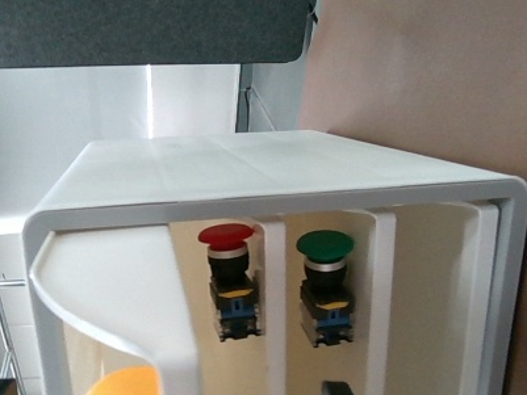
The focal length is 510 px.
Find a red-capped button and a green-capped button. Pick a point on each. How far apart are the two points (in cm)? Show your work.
Red-capped button: at (225, 236), depth: about 34.4 cm
Green-capped button: at (323, 246), depth: about 34.9 cm
Offset across the image: about 6.8 cm
Depth offset = 34.9 - 34.4 = 0.5 cm
Straight-line distance = sqrt(offset across the image^2 + depth offset^2) = sqrt(6.8^2 + 0.5^2) = 6.8 cm
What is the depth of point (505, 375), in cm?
33.4
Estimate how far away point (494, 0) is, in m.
0.330
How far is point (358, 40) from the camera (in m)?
0.530
